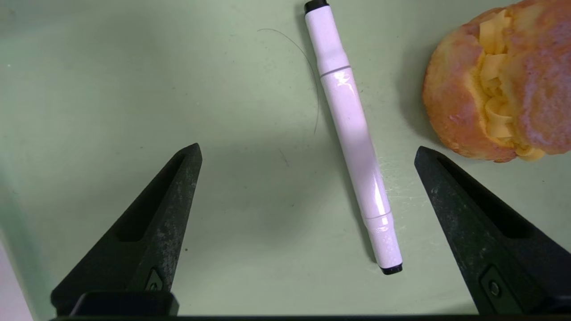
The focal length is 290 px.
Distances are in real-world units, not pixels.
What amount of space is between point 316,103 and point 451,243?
0.321 ft

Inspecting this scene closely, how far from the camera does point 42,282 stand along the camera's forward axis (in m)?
0.171

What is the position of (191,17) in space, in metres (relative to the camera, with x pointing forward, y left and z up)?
(0.157, 0.051, 0.079)

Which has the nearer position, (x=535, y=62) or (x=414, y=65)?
(x=535, y=62)

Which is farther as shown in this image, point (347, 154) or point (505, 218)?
point (347, 154)

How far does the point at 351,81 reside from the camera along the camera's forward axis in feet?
0.487

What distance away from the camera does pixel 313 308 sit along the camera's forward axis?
0.177m

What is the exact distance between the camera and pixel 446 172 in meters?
0.102

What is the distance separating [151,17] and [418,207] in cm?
18.7

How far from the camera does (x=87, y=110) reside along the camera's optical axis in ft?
0.528

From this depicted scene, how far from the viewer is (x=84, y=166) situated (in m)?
0.164

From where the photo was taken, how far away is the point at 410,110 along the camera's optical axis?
6.47 inches

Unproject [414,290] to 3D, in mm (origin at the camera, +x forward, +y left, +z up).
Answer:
(177, -80, -80)

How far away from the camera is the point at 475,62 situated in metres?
0.128

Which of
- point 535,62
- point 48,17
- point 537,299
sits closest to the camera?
point 537,299

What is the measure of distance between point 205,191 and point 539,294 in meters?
0.147

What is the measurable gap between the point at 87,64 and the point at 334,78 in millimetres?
136

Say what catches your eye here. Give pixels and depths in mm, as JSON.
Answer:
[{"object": "slim white pen", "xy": [352, 133], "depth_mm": 152}]
